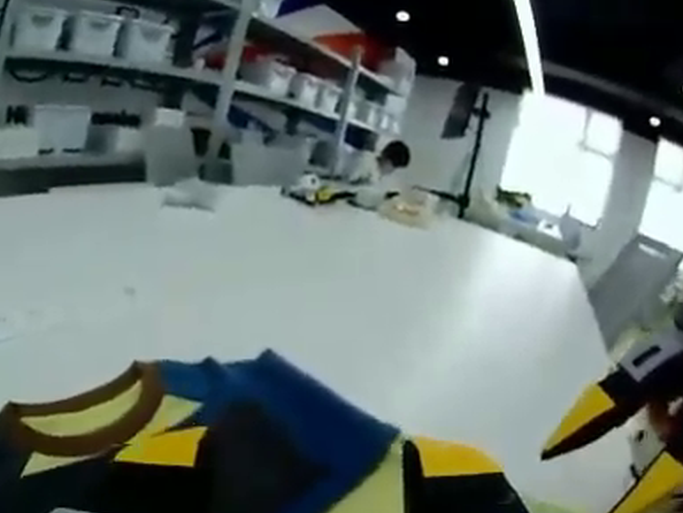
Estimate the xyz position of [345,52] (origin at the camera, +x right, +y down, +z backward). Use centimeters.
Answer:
(9.4, -255.9, -421.4)

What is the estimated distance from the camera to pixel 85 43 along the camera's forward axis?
4.481 ft

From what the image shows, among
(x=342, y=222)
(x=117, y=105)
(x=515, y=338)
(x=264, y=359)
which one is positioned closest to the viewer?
(x=264, y=359)

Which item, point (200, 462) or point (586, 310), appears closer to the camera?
point (200, 462)

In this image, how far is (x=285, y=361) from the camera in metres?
0.321

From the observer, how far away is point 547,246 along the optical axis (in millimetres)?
2805

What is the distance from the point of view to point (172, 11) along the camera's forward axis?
2114 millimetres

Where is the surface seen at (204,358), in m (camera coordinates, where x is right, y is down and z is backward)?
(-0.125, 0.093, -0.319)

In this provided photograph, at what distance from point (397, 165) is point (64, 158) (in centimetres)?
224.3

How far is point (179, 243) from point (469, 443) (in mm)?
528

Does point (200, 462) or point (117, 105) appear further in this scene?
point (117, 105)

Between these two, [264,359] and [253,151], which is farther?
[253,151]

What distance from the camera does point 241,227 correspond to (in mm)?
766

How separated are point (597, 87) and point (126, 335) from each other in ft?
19.793

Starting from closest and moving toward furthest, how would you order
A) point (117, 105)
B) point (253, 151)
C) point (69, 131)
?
point (253, 151), point (69, 131), point (117, 105)

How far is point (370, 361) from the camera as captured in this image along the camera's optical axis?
15.29 inches

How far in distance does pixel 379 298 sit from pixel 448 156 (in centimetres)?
517.2

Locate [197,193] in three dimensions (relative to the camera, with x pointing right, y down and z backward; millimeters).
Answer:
(-342, -153, -843)

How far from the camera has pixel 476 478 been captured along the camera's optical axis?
7.7 centimetres

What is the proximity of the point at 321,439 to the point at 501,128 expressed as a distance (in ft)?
19.287

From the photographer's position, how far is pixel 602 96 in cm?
421.6

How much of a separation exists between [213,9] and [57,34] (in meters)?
1.175

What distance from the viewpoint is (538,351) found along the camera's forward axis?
1.678 ft
